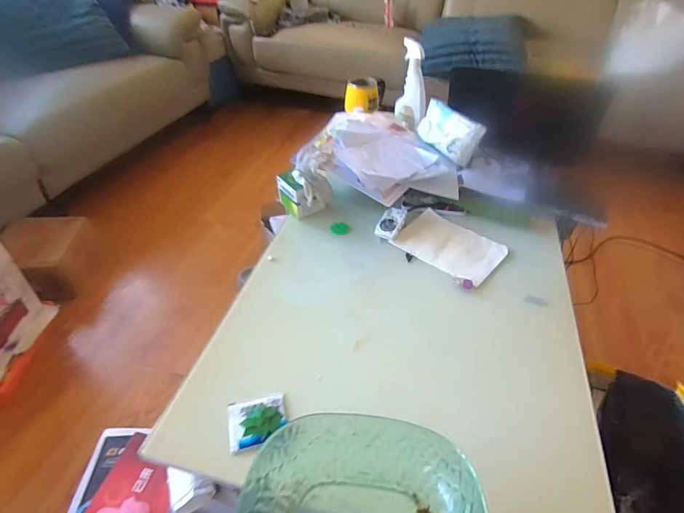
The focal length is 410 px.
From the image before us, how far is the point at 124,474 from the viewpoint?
2.332 ft

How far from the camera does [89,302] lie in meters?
1.222

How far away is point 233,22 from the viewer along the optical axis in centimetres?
203.0

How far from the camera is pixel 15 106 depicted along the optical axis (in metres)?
1.492

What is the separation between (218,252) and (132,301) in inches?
11.90

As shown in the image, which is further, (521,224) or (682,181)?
(682,181)

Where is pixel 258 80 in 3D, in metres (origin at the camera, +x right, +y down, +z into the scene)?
(-0.436, -0.920, 2.137)

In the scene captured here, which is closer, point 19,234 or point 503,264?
point 503,264

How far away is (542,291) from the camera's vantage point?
2.469 ft

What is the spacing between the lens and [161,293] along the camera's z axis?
1273 mm

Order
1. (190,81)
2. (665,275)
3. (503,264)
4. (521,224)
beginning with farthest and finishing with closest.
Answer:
(190,81), (665,275), (521,224), (503,264)

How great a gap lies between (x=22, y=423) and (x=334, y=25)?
2054 mm

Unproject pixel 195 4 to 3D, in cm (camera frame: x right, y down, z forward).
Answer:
(-76.3, -130.9, 212.5)

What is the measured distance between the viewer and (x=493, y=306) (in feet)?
2.409

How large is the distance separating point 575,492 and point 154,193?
1.642m

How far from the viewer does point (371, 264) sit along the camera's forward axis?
2.679 feet

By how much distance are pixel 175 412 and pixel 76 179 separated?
1.280m

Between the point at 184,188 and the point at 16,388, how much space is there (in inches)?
37.08

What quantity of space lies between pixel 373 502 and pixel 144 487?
1.564 feet

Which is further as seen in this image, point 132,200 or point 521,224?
point 132,200

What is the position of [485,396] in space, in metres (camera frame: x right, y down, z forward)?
(0.220, 0.214, 0.624)

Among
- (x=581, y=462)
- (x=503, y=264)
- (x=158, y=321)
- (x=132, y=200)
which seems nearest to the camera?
(x=581, y=462)

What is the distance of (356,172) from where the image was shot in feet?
2.873
